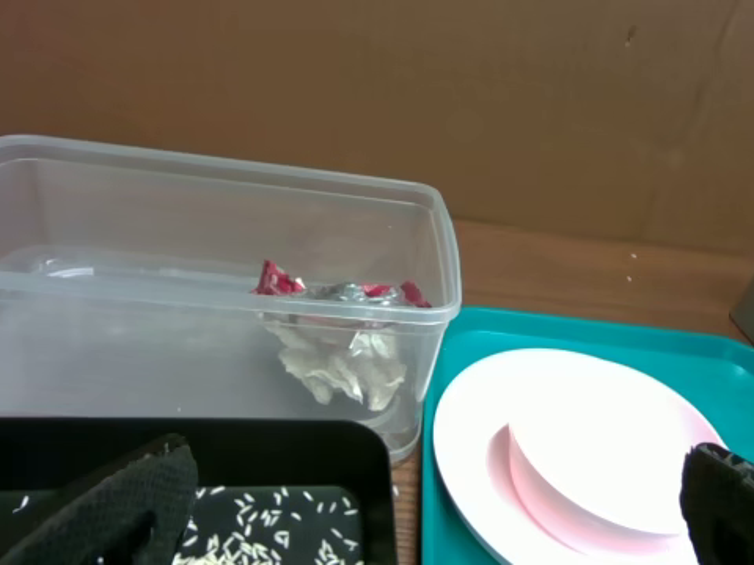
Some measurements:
- what's the side-to-side gap from the fingers to the teal tray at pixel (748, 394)
Report lengths in centimetres. Roughly is fine. Tell me briefly.
- Something like 25 centimetres to the right.
- Give the along-axis distance from the fingertip plane to the teal tray. Report lengths in centimetres. Roughly is fine. Tell me briefly.
- Around 26 centimetres to go.
